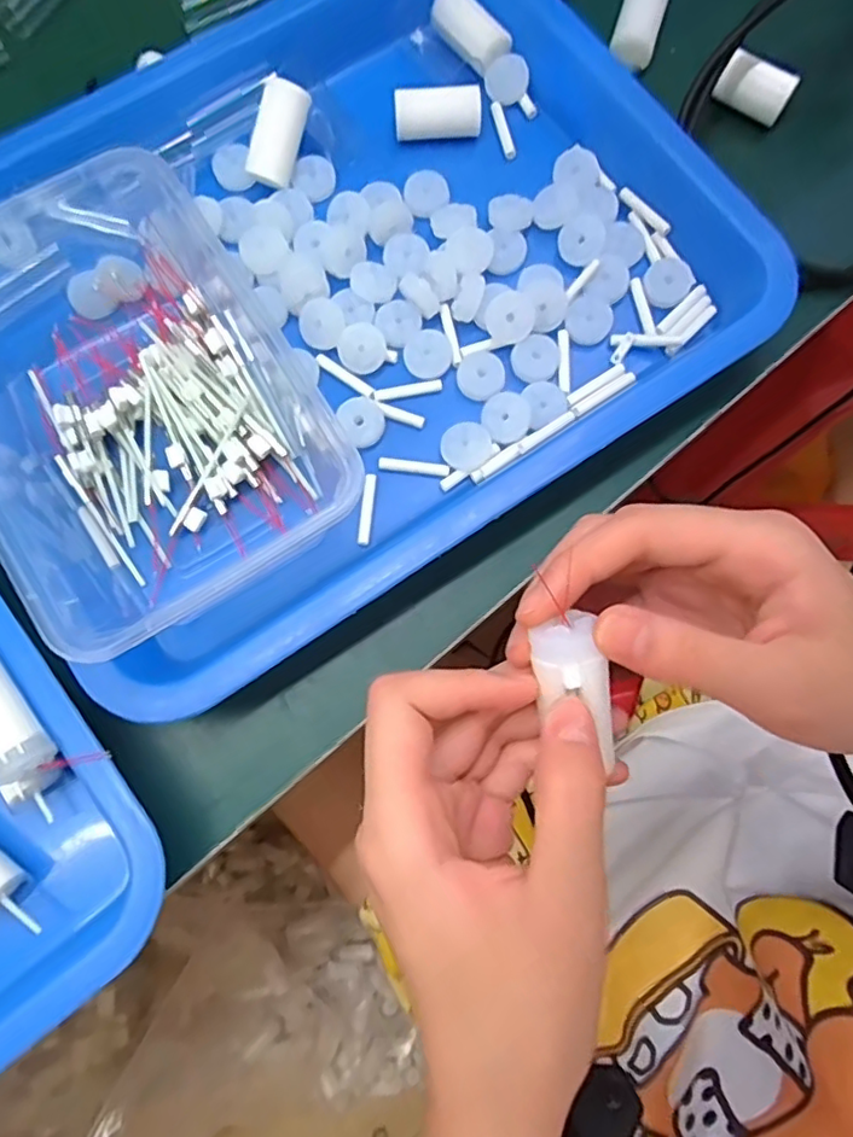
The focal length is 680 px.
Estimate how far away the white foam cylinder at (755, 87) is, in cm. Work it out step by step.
Endpoints: (722, 70), (787, 105)
Actual size ≈ 3.5 cm
Apparent size = √((787 - 722)² + (105 - 70)²) = 74 px
Depth = focal length × actual size / apparent size = 680 × 3.5 / 74 = 32.2 cm
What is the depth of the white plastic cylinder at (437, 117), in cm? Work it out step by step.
Endpoints: (394, 116), (481, 111)
Actual size ≈ 4.1 cm
Apparent size = √((481 - 394)² + (116 - 111)²) = 87 px
Depth = focal length × actual size / apparent size = 680 × 4.1 / 87 = 32.0 cm
